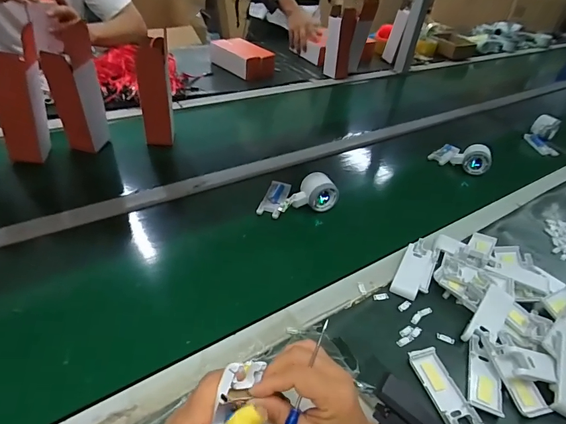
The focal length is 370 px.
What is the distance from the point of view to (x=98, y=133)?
2.495ft

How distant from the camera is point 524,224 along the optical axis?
0.699 m

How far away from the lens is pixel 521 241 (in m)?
0.658

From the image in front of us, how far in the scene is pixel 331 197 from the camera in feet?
2.246

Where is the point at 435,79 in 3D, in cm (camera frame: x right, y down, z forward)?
(64.3, -55.6, 156.8)

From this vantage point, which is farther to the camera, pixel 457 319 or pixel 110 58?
pixel 110 58

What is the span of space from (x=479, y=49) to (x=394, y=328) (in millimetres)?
1638

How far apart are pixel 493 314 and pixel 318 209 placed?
1.073ft

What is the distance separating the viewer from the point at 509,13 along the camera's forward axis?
218.1 cm

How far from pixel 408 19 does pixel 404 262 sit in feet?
3.553

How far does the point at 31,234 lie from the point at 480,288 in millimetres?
682

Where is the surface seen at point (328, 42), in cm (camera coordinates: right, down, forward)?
(14.7, -54.2, 120.9)

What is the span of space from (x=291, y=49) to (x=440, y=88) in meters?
0.676

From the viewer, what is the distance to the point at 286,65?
1.310 meters

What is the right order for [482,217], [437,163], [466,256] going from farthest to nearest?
[437,163], [482,217], [466,256]

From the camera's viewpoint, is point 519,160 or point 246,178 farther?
point 519,160

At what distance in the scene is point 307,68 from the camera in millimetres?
1334

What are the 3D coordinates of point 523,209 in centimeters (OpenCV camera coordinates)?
(47.2, -0.5, 71.6)

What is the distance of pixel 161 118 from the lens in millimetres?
783

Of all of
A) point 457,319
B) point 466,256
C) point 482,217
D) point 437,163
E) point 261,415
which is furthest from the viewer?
point 437,163

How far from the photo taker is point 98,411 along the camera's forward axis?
0.384 meters

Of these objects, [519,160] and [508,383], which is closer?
[508,383]

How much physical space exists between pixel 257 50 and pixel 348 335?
982 millimetres
